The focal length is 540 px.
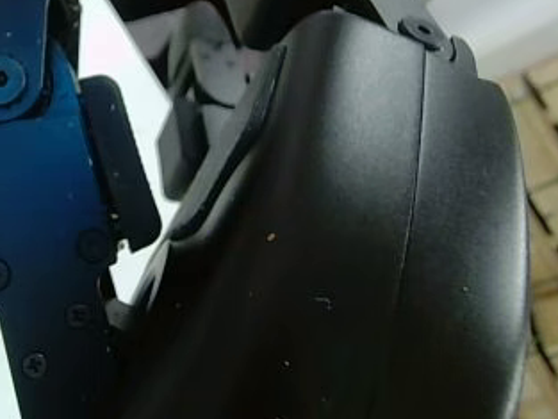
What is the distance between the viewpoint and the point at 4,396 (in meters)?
0.263

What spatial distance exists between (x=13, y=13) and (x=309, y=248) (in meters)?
0.049

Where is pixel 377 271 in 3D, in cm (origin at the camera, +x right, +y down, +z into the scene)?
(1.0, 0.6, 6.4)

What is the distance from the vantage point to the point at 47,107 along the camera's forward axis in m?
0.068

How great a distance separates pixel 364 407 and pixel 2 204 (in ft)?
0.160

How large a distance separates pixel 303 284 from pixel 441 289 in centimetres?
1.6

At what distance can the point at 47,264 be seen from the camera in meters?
0.068

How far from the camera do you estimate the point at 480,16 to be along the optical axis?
3179mm

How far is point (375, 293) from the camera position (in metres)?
0.063

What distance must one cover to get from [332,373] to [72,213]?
0.037 m

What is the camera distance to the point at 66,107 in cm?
6.9

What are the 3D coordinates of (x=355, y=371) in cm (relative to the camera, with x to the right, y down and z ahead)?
(0.7, 1.6, 6.1)

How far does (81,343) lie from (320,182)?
0.037 m

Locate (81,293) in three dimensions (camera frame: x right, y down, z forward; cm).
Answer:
(-2.6, 1.1, 6.9)

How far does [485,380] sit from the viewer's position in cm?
6.6

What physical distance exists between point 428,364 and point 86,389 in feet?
0.133

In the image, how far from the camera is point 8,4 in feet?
0.213

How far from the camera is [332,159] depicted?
0.065 meters
